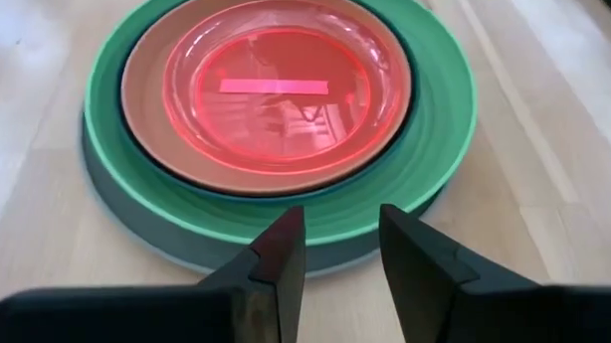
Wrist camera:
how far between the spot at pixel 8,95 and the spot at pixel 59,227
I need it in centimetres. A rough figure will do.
Best guess: 13 centimetres.

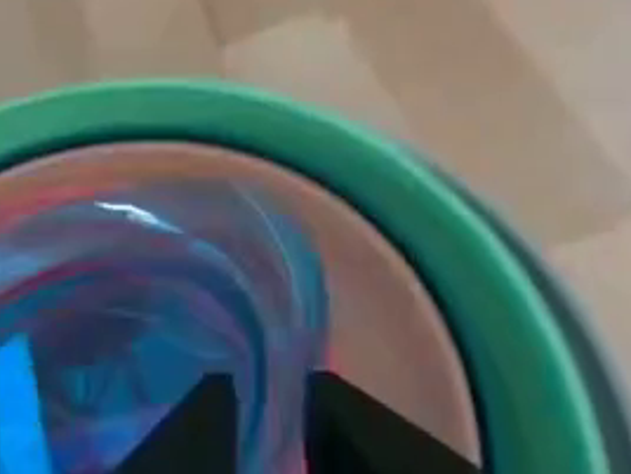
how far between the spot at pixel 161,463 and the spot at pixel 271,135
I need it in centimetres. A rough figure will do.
Best guess: 15 centimetres.

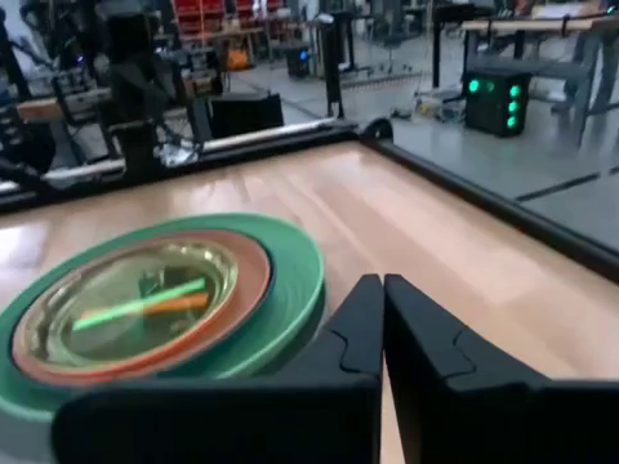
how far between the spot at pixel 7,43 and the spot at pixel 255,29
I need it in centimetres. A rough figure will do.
Best guess: 333 centimetres.

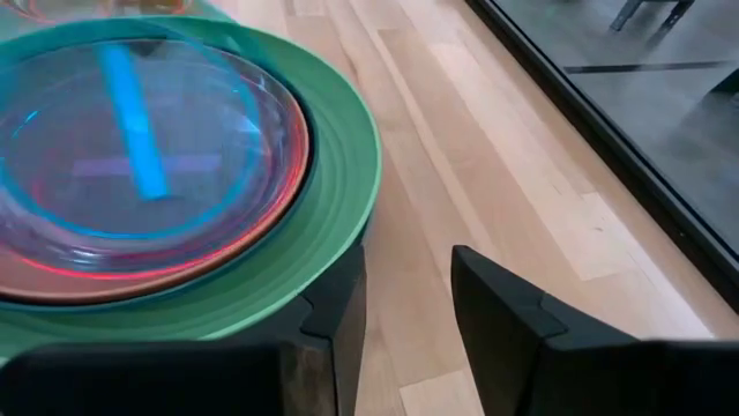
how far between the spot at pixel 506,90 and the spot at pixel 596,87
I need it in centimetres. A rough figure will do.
Best guess: 256 centimetres.

